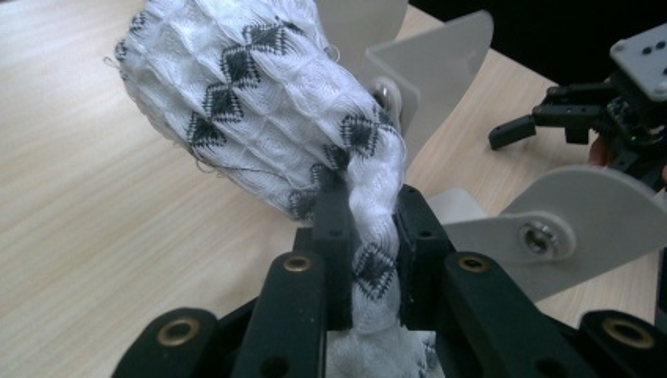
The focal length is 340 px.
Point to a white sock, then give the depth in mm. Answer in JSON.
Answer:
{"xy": [269, 103], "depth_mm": 92}

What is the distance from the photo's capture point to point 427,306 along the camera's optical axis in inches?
3.16

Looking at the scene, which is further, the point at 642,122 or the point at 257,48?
the point at 642,122

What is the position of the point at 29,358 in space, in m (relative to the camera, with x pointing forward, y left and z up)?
(0.170, 0.152, -0.084)

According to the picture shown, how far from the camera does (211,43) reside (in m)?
0.09

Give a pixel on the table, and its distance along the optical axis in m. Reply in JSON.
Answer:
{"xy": [96, 221], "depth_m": 0.215}

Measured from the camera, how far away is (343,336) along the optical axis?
0.273 ft

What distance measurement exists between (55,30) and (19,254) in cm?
22.5

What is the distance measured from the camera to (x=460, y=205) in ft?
0.92

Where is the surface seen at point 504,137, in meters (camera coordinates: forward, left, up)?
(0.312, -0.156, 0.047)

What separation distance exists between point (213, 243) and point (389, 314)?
0.17m

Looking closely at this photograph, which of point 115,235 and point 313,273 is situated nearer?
point 313,273

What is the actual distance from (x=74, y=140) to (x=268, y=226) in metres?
0.15

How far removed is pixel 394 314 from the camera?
0.08 meters

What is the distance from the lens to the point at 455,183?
293 millimetres

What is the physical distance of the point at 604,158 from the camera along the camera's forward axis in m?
0.28

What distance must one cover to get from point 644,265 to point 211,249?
0.34 meters

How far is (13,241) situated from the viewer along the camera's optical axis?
199 millimetres

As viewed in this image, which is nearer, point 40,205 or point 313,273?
point 313,273
